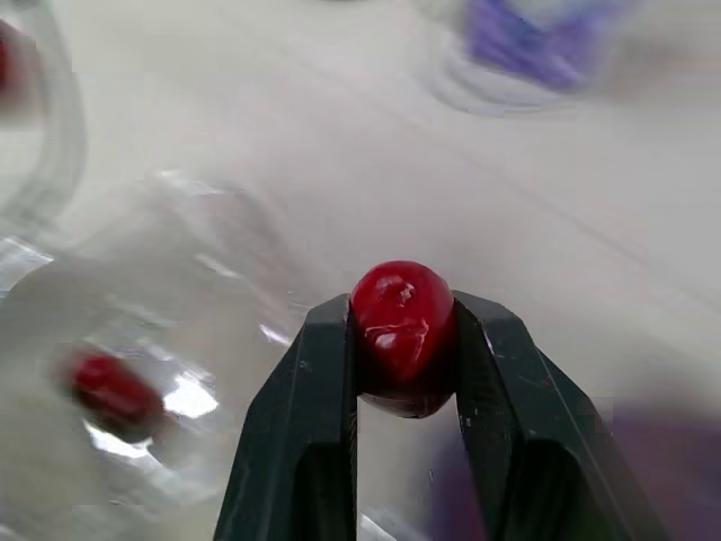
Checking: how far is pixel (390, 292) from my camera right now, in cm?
roughly 8.4 centimetres
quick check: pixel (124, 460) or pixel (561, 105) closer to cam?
pixel (124, 460)
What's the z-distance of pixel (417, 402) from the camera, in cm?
roughly 8.6 centimetres
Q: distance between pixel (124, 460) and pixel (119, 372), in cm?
roughly 4.9 centimetres
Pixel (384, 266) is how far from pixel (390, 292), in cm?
roughly 0.8 centimetres
